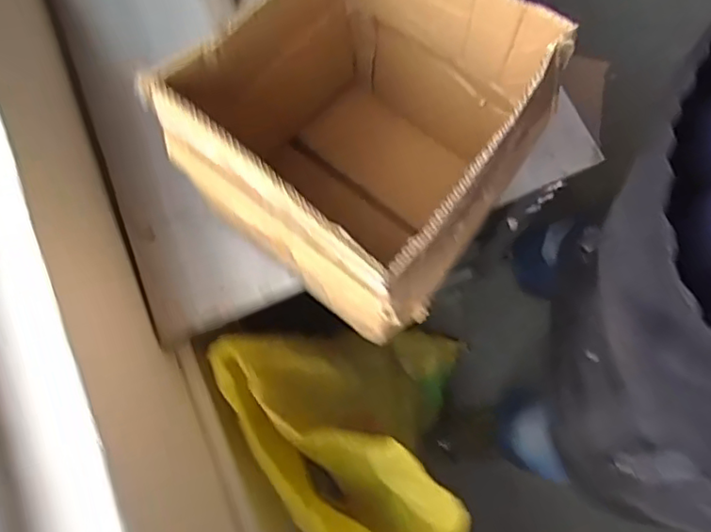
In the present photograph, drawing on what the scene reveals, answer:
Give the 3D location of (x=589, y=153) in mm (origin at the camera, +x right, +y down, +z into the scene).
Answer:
(300, -144, 769)

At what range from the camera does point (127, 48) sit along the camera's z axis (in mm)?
1206

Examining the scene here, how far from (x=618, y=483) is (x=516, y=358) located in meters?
0.822

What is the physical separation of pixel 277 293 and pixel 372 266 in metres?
0.358

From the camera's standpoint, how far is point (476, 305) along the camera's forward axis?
1.397m

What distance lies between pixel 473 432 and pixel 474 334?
0.210 meters

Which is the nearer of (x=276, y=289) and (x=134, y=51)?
(x=276, y=289)

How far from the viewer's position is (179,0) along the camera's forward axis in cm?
119.9

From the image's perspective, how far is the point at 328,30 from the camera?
0.656 metres

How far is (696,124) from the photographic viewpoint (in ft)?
0.873

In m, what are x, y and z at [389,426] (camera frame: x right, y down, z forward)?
(0.071, 0.327, 1.293)

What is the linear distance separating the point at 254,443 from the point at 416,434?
2.045 feet

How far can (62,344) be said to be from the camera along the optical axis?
1.977 ft

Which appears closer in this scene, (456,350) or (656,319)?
(656,319)

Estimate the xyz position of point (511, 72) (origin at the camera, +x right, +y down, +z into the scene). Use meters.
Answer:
(0.146, -0.180, 0.556)

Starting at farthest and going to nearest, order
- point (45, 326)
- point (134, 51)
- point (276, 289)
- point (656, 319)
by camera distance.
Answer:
point (134, 51) > point (276, 289) > point (45, 326) > point (656, 319)

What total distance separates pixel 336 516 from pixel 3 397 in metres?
0.464

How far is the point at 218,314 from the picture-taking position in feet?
2.459

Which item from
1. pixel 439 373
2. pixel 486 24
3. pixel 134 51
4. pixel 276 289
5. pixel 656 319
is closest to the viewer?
pixel 656 319

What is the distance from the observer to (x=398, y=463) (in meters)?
0.832

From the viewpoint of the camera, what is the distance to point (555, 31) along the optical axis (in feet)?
1.584

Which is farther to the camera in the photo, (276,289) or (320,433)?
(320,433)

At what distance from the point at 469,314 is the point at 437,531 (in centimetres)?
62.6
